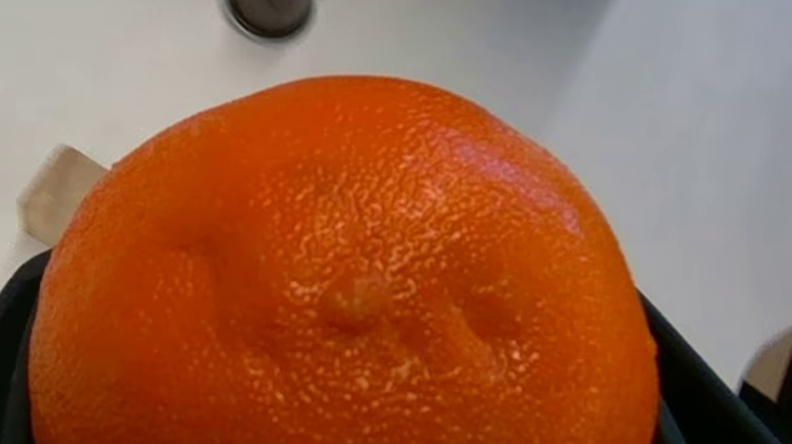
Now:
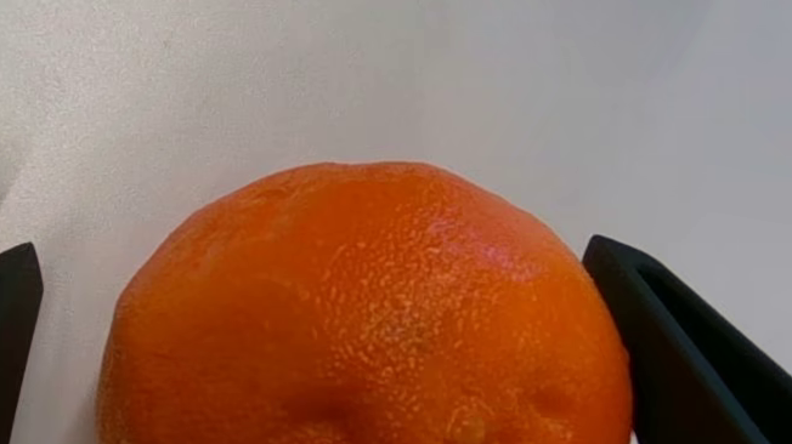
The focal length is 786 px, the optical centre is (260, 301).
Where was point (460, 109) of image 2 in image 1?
hidden
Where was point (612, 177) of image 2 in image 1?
hidden
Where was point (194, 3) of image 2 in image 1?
hidden
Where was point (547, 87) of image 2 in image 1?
hidden
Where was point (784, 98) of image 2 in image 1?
[599, 191]
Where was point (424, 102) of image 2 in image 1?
hidden
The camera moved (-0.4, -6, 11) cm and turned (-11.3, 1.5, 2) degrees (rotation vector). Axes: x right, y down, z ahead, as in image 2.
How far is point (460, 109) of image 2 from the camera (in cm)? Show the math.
In image 1: hidden, so can't triangulate
Depth ≈ 16.9 cm
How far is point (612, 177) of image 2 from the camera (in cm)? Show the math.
In image 1: hidden, so can't triangulate
Depth ≈ 17.8 cm
